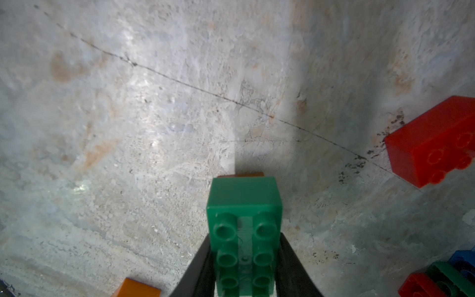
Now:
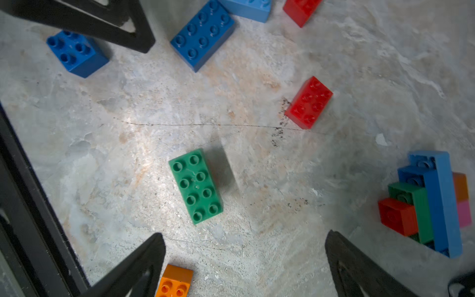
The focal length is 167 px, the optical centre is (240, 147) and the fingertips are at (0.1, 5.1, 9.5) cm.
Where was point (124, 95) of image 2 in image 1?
out of view
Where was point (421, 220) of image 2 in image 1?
out of view
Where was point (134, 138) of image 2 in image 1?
[88, 79]
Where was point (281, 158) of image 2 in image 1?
[339, 200]
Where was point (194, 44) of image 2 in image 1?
out of view
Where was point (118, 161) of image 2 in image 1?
[48, 116]
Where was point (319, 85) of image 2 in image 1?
out of view
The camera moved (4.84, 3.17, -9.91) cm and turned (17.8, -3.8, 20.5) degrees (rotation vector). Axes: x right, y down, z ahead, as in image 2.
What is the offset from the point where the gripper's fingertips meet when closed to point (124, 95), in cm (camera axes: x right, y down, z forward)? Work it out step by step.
In image 1: out of view, so can't triangulate
Depth ≈ 18.4 cm
Right of the camera ≈ -12.8 cm
Down from the camera ≈ -5.3 cm
From the fingertips = (right, down, depth) − fingertips = (-12.8, -5.3, 18.4) − (0.1, 5.1, 9.5) = (-12.9, -10.4, 8.9) cm
Between the fingers? no
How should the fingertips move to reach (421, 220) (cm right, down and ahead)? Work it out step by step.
In image 1: out of view, so can't triangulate
Depth ≈ 20.1 cm
Right of the camera ≈ 21.8 cm
Down from the camera ≈ 8.3 cm
From the fingertips = (right, down, depth) − fingertips = (21.8, 8.3, 20.1) − (0.1, 5.1, 9.5) = (21.7, 3.2, 10.6) cm
Between the fingers? no
